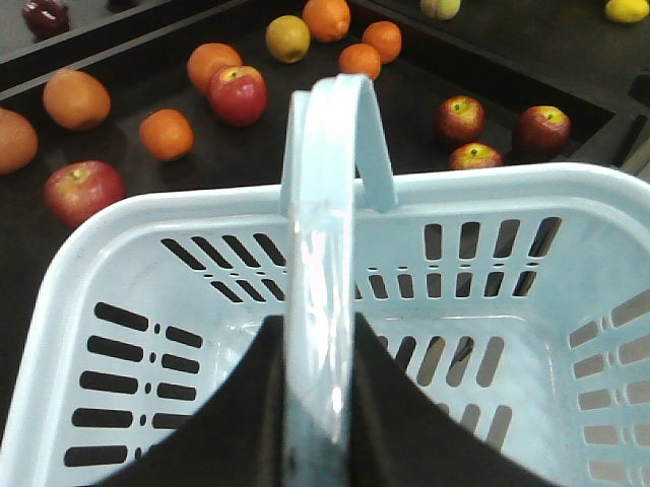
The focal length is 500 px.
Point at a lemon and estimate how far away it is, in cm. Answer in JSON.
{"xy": [287, 32], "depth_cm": 89.7}
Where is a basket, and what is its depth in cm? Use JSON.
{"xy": [502, 283], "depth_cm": 28.6}
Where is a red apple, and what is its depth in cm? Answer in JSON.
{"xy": [82, 188], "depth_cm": 62.5}
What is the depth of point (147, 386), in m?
0.282
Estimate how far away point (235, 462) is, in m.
0.062
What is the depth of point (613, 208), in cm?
20.1
